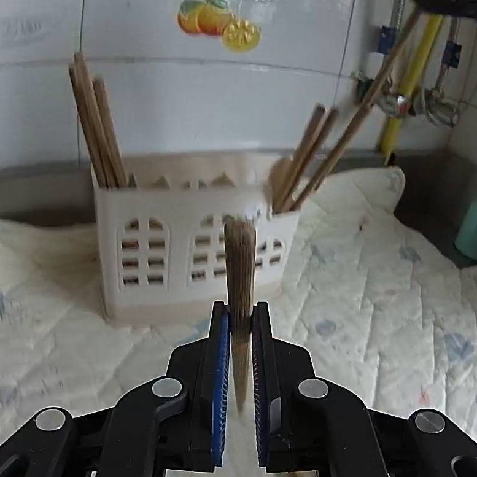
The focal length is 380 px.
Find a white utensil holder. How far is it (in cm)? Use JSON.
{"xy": [162, 237], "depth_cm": 30.6}
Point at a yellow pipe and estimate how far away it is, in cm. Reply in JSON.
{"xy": [417, 62], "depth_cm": 49.3}
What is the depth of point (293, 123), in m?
0.486
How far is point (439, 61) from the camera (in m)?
0.507
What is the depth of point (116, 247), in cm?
29.7
